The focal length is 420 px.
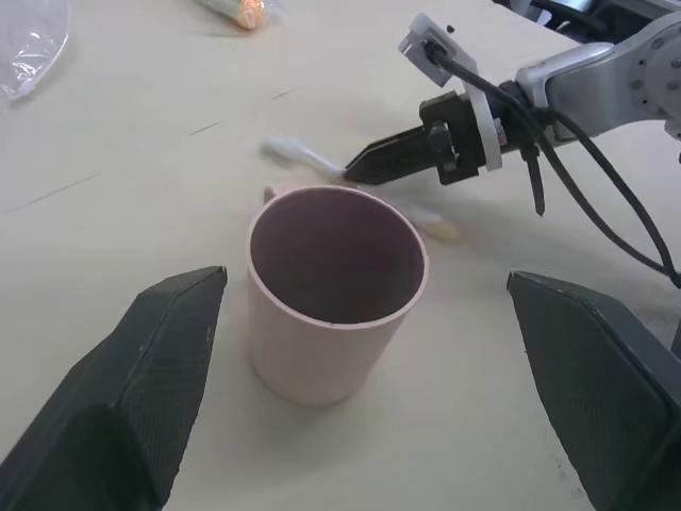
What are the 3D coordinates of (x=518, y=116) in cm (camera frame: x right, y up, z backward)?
(11.7, 9.3, -27.4)

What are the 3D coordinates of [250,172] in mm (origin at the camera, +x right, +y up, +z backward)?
(-73, 69, -344)

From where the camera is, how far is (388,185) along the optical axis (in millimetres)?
351

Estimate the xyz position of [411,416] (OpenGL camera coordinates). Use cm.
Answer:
(4.0, -8.9, -23.4)

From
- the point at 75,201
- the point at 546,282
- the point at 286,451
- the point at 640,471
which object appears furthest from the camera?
the point at 75,201

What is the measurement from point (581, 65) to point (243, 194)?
0.248 meters

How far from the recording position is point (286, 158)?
36.1cm

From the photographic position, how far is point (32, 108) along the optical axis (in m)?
0.352

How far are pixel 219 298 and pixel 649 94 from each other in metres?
0.295

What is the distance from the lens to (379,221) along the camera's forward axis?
205 millimetres

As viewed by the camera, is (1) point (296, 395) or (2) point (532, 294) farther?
(1) point (296, 395)

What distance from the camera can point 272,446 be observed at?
0.213 meters

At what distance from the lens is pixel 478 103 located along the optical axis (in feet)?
0.878

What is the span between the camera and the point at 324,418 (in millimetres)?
226

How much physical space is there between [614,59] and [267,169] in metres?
0.252

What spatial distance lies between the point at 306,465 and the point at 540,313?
6.49 inches

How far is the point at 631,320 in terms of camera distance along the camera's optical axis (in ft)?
0.227

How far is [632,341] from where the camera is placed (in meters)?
0.065

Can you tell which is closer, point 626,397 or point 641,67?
point 626,397

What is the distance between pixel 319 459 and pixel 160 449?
0.541 ft

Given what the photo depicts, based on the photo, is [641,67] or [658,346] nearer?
[658,346]

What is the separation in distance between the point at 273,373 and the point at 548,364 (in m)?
0.148

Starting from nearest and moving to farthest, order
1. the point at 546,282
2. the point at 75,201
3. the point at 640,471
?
the point at 640,471 → the point at 546,282 → the point at 75,201
